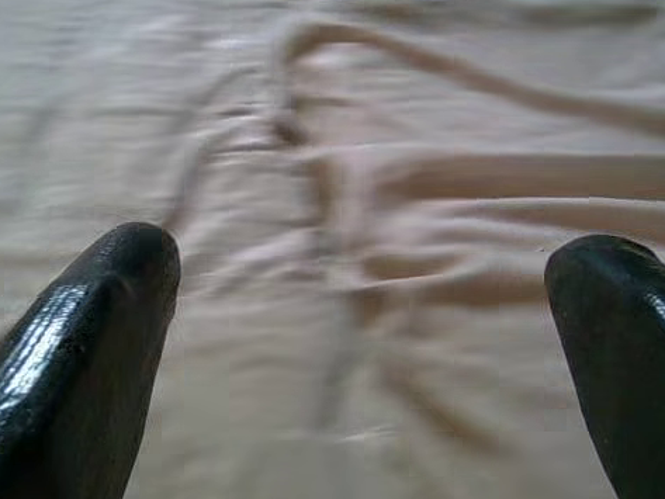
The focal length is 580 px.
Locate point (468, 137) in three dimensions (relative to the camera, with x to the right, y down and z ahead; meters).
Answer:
(0.099, -0.081, 0.410)

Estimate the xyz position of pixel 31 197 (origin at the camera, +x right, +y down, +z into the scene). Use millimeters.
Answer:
(-263, -45, 490)

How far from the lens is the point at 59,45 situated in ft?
2.104

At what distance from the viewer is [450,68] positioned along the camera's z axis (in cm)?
45.5

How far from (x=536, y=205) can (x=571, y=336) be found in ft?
0.902

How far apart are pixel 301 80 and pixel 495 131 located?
19.0cm

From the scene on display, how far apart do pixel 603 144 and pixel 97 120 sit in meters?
0.461

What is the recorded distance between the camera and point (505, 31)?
49.5 centimetres

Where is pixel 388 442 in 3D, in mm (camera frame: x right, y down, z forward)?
(36, 122, 364)

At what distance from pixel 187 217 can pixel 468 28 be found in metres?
0.299

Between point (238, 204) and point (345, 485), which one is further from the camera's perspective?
point (238, 204)

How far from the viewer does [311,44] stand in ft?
1.673

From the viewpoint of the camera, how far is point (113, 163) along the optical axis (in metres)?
0.525

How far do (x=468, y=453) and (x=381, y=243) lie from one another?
0.435 feet

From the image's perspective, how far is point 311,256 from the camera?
46.7cm

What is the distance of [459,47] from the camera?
47.8cm

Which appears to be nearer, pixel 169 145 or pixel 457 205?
pixel 457 205

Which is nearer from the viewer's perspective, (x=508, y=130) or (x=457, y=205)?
(x=457, y=205)

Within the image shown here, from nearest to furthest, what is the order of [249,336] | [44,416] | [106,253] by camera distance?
1. [44,416]
2. [106,253]
3. [249,336]

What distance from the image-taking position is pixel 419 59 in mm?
464

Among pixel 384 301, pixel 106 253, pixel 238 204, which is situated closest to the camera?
pixel 106 253

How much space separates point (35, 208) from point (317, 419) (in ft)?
1.001

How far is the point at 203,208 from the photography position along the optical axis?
19.47 inches
